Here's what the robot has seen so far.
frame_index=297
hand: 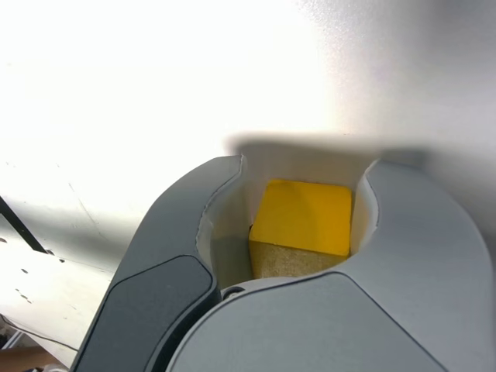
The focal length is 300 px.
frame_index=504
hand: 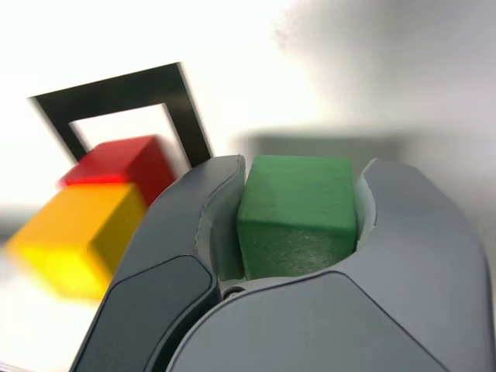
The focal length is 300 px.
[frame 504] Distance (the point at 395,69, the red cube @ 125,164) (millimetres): 131
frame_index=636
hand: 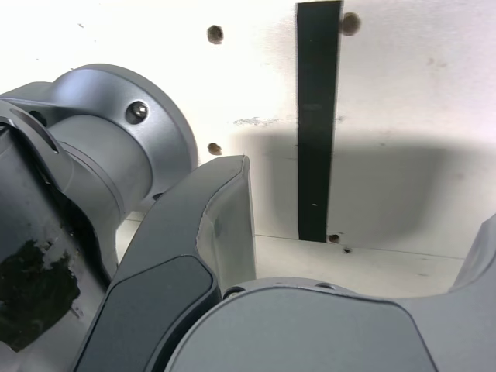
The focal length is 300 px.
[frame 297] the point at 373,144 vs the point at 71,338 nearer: point at 373,144
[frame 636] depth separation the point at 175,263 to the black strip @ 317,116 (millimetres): 90
